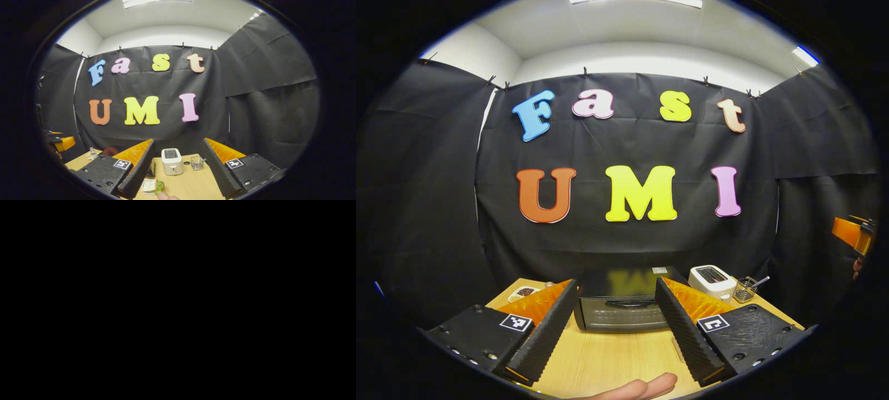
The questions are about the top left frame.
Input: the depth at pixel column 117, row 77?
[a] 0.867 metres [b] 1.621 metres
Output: a
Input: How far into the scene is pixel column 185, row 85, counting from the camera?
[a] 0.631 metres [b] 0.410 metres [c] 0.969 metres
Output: c
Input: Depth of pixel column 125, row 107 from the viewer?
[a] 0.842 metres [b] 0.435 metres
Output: a
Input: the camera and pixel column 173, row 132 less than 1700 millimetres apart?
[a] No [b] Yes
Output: b
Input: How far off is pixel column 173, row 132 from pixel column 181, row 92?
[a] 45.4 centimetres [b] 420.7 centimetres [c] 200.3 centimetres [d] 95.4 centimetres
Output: a
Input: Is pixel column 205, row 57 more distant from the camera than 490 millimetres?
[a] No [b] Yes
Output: b
